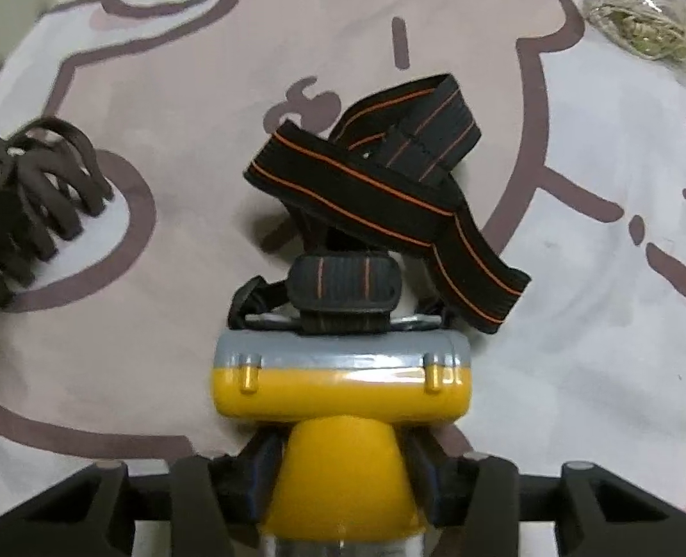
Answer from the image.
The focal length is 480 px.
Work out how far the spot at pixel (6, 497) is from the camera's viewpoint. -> Depth: 141 millimetres.
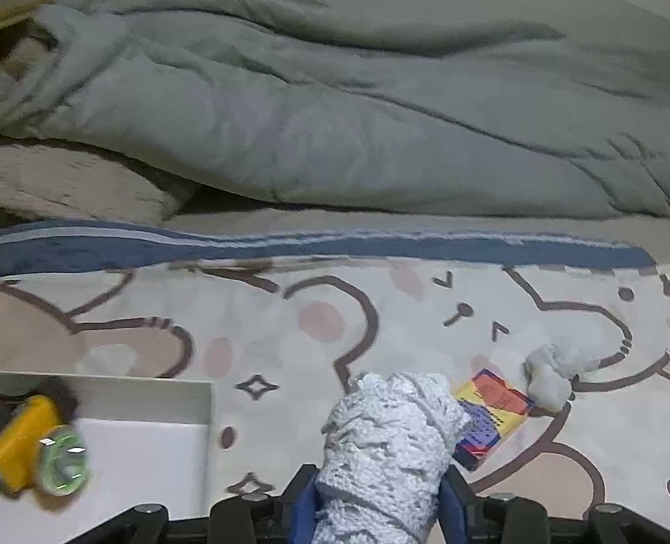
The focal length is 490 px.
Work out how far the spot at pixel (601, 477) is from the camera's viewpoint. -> Depth: 341 millimetres.
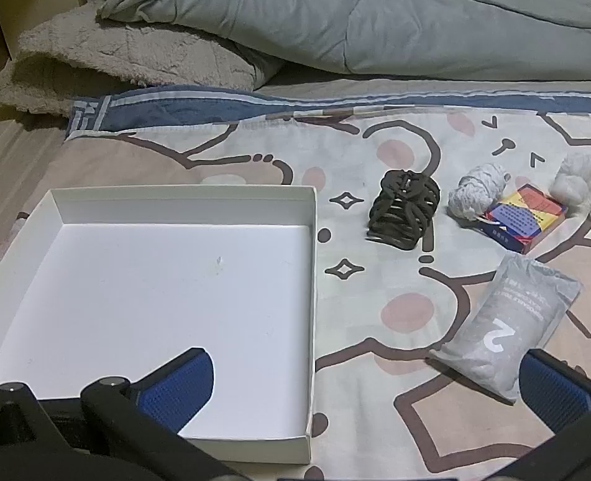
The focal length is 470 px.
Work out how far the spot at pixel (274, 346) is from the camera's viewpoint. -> Depth: 385 millimetres.
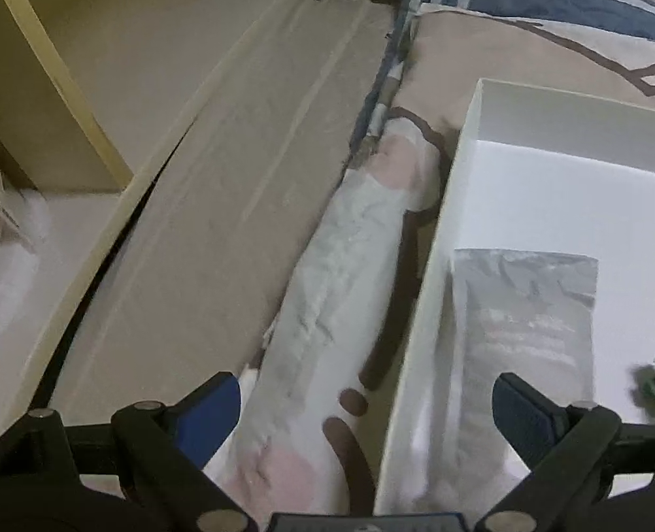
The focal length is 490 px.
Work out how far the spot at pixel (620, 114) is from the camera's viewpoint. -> Depth: 269 millimetres.
